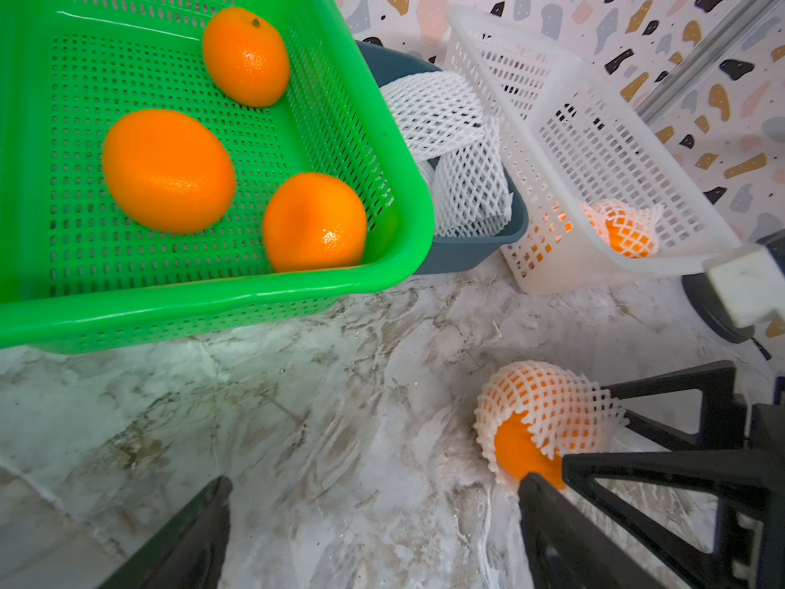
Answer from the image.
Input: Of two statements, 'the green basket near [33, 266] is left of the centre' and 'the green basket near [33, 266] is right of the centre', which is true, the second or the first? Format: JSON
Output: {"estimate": "the first"}
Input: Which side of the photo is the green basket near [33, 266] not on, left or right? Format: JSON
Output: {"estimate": "right"}
